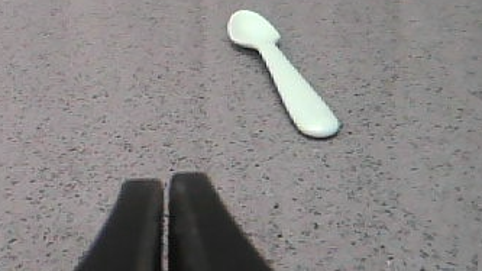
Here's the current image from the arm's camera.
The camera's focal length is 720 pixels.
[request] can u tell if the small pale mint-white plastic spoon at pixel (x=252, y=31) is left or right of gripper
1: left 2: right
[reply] 2
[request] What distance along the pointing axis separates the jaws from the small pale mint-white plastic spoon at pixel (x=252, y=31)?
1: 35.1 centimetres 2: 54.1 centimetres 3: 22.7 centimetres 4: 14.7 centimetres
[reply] 1
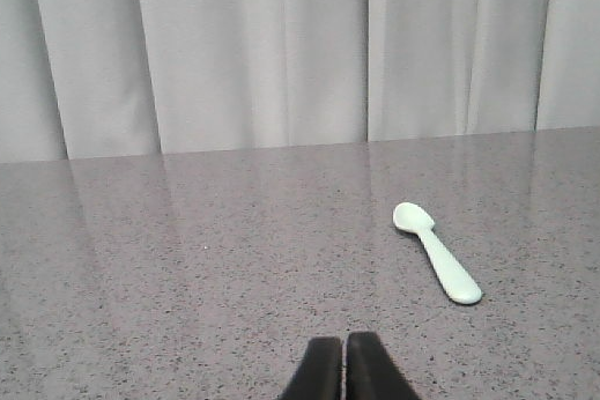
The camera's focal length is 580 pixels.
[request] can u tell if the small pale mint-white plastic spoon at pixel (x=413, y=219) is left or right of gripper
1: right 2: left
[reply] 1
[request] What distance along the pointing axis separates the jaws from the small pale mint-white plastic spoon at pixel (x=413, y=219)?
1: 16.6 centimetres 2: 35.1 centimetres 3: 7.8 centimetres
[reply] 2
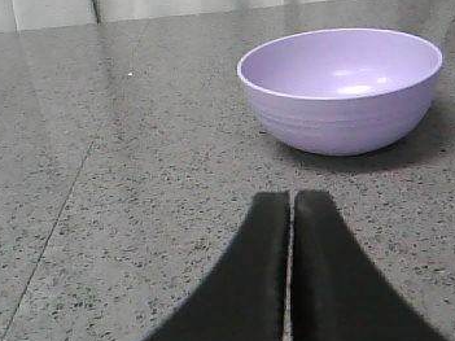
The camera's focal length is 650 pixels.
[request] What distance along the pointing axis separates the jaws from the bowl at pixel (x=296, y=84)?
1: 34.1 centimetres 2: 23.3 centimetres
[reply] 1
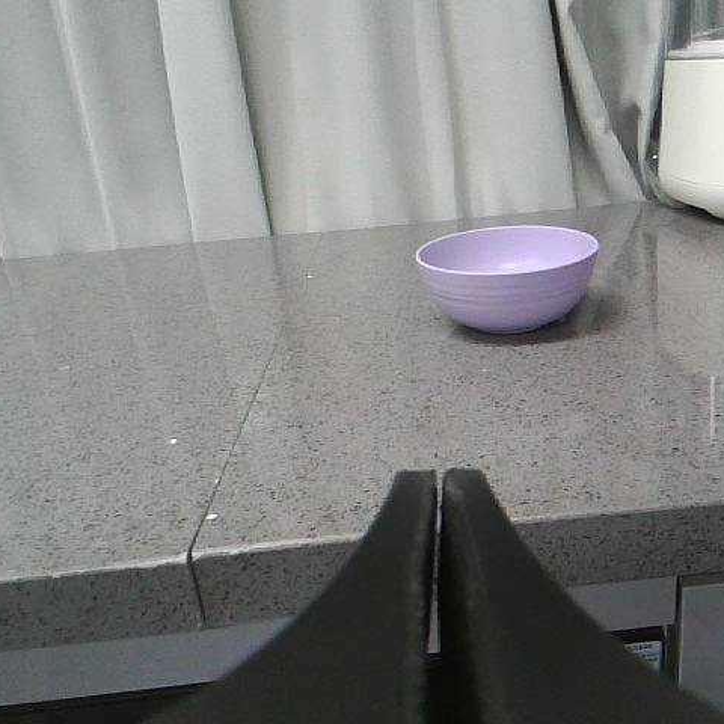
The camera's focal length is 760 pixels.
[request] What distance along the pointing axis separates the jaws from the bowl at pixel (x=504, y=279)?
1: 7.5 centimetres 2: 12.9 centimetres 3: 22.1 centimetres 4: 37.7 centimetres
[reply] 4
